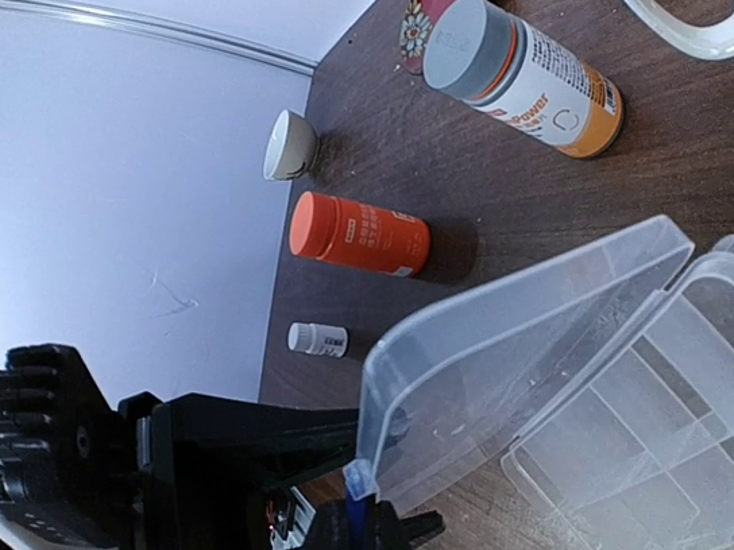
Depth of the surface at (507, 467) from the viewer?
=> approximately 0.258 m
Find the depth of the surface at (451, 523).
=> approximately 0.289 m
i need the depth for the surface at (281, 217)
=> approximately 0.859 m
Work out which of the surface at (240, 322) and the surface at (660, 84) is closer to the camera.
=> the surface at (660, 84)
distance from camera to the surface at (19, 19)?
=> approximately 0.623 m
